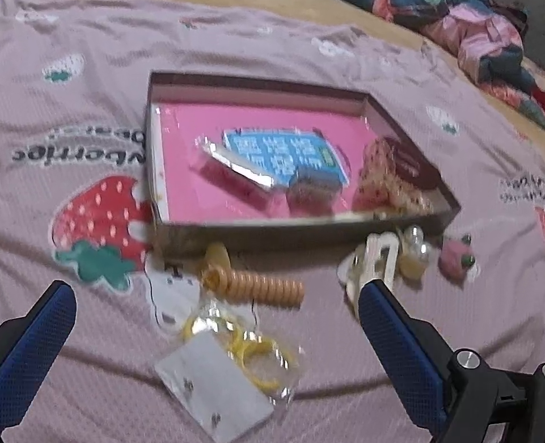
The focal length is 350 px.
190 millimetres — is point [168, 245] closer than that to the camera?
no

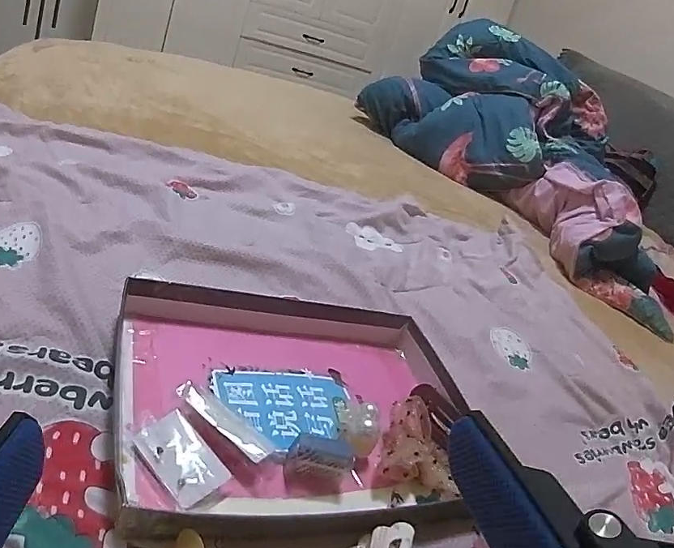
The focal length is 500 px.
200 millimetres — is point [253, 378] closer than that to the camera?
no

